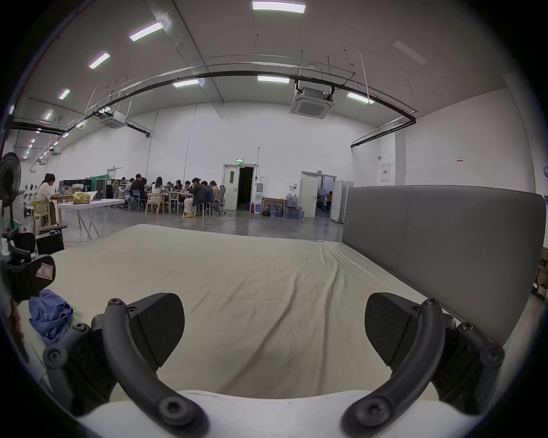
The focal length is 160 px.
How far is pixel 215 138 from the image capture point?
663.7 cm

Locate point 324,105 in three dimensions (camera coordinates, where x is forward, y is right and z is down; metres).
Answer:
(3.328, 1.282, -2.873)

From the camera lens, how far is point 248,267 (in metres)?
0.756

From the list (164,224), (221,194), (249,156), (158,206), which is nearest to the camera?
(164,224)

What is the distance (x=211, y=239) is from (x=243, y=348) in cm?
94.1

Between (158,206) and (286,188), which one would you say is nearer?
(158,206)

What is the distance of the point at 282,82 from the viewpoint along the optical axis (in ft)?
16.074

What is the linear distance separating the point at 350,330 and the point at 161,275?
720mm

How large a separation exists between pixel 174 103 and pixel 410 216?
31.388ft

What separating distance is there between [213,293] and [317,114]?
480.0cm

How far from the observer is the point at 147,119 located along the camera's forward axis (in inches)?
235.44

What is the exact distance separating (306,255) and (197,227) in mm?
3231

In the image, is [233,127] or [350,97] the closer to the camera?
[350,97]

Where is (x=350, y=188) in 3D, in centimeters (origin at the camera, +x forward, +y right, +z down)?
(129.9, 66.7, -26.4)

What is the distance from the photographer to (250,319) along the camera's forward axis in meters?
0.409

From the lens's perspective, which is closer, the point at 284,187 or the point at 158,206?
the point at 158,206

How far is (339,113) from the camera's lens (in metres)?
6.596

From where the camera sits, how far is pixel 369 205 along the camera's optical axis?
3.353 feet

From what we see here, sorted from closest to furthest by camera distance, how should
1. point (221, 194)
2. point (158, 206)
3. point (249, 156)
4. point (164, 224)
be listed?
1. point (164, 224)
2. point (158, 206)
3. point (221, 194)
4. point (249, 156)

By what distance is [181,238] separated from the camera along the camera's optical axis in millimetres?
1067

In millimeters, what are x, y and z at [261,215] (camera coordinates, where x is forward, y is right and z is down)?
(6724, -523, -171)

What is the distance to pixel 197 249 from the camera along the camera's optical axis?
0.899 m

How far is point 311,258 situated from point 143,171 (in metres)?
9.319
